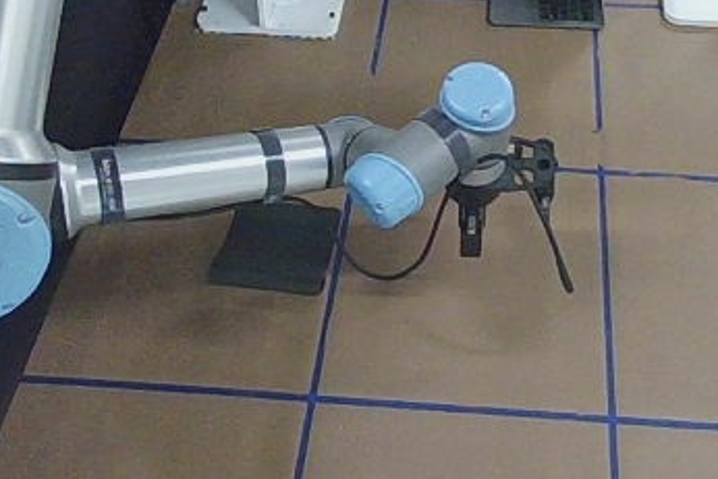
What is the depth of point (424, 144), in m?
0.765
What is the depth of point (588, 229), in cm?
118.0
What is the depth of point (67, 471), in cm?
97.4
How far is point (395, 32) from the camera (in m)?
1.418
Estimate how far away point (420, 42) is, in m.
1.404
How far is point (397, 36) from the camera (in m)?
1.411
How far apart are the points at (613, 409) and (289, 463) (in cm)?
42.5
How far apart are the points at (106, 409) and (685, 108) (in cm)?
100.2
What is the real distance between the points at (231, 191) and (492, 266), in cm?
45.4
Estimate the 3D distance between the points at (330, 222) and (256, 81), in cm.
33.3
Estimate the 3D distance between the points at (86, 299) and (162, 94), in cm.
39.4
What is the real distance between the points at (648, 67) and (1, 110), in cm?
106.7
